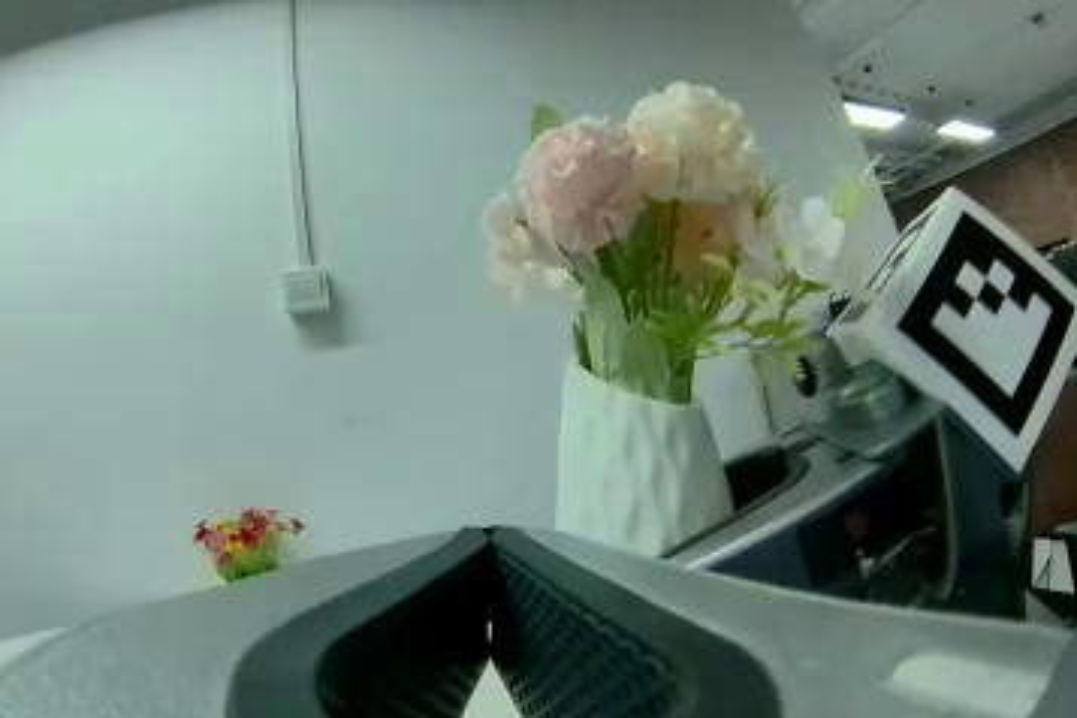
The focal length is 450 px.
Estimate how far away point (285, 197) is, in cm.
92.4
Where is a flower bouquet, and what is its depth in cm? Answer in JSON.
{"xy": [242, 547], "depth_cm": 65.4}
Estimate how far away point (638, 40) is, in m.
1.294
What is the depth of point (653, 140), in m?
0.140
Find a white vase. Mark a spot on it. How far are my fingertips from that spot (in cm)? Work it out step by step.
Where the fingertips would meet: pixel (536, 518), depth ≈ 11.0 cm
White vase: pixel (644, 484), depth ≈ 15.2 cm
Forward = object depth − fingertip depth = 15.2 − 11.0 = 4.2 cm
Right of the fingertips ≈ 4.1 cm
Down from the fingertips ≈ 0.9 cm
Straight-line distance = √(forward² + right² + down²) = √(4.2² + 4.1² + 0.9²) = 5.9 cm
